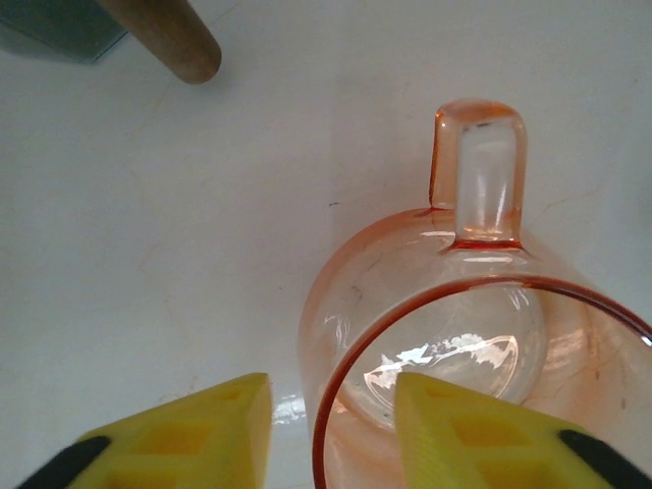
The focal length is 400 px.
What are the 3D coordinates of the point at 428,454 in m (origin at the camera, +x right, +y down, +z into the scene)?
(0.017, 0.035, 0.066)

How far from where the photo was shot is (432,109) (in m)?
0.155

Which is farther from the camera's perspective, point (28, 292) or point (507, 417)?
point (28, 292)

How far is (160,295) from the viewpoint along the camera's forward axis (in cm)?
17.0

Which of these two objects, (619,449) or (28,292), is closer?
(619,449)

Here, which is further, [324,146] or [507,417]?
[324,146]

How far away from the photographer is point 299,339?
0.166 m

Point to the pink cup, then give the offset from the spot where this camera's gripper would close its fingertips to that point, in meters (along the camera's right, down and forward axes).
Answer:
[428, 337], offset (0.039, 0.003, 0.067)

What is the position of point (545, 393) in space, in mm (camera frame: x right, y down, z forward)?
(87, 59, 157)

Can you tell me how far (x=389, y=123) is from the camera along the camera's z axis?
0.515ft

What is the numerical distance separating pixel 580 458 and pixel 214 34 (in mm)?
175

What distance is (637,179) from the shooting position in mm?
150

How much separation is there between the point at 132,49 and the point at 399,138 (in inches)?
4.57

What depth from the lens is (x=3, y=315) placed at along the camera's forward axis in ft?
0.583

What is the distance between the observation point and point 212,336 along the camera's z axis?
0.169 metres

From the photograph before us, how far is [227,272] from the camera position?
16.7cm

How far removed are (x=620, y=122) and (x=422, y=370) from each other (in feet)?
0.398

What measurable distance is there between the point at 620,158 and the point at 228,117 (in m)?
0.153
